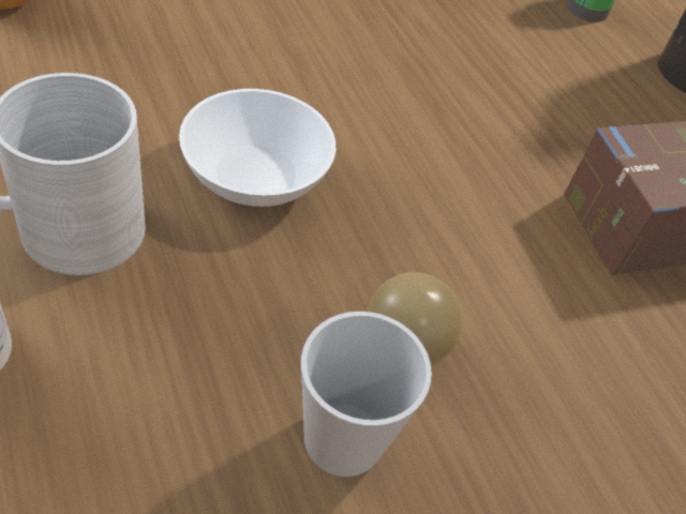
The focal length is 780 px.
[INFO] distance camera to the mug @ (x=64, y=196): 51 cm.
[INFO] the cup @ (x=359, y=384) distance from lens: 51 cm.
[INFO] point (x=212, y=397) depth: 52 cm.
[INFO] the ball @ (x=421, y=311) distance to camera: 51 cm.
[INFO] point-to-point distance the mug @ (x=64, y=196)–point (x=440, y=372): 28 cm.
[INFO] point (x=20, y=169) depth (from camera): 49 cm.
